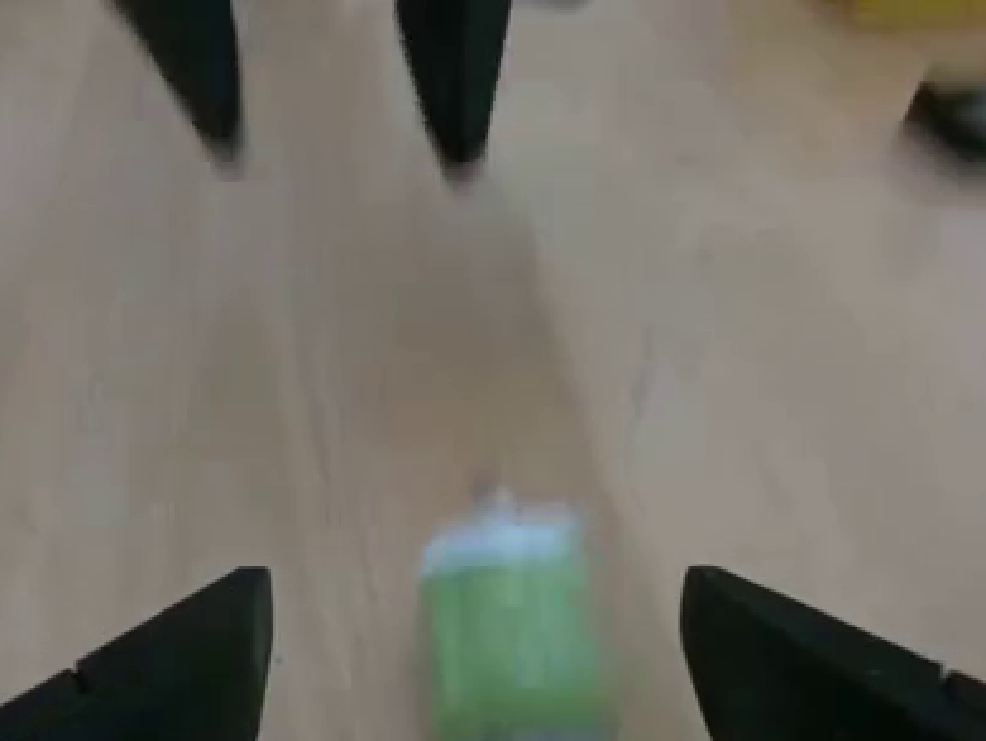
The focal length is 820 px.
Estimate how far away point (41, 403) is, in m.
0.21
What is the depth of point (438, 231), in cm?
25.1
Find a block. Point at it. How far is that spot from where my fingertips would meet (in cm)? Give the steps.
Where the fingertips would meet: at (473, 601), depth ≈ 10.9 cm
Block: at (517, 656), depth ≈ 13.0 cm
Forward = object depth − fingertip depth = 13.0 − 10.9 = 2.1 cm
Right of the fingertips ≈ 0.9 cm
Down from the fingertips ≈ 1.2 cm
Straight-line distance = √(forward² + right² + down²) = √(2.1² + 0.9² + 1.2²) = 2.6 cm
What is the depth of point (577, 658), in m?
0.13
